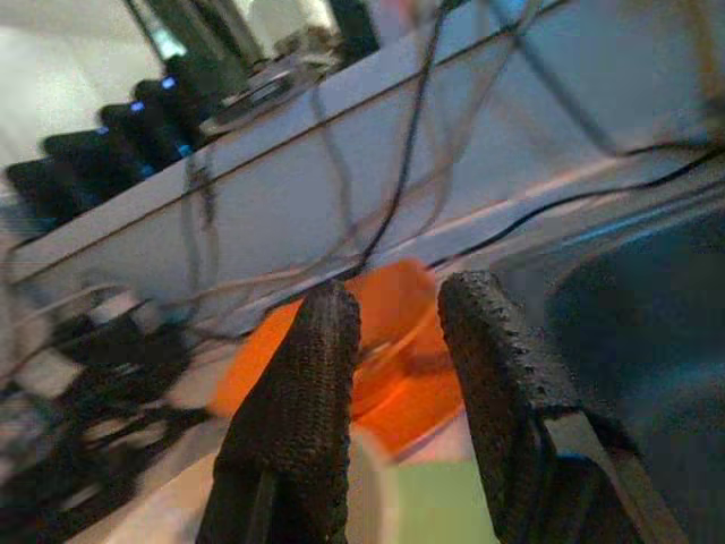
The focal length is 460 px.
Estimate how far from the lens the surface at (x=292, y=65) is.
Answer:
44.4 cm.
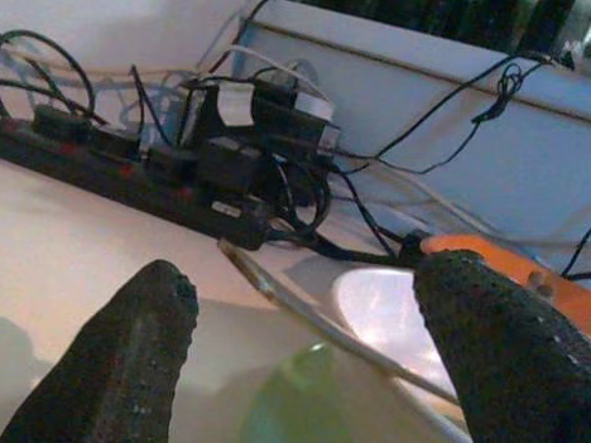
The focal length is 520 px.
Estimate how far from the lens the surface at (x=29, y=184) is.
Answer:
39.1 cm.
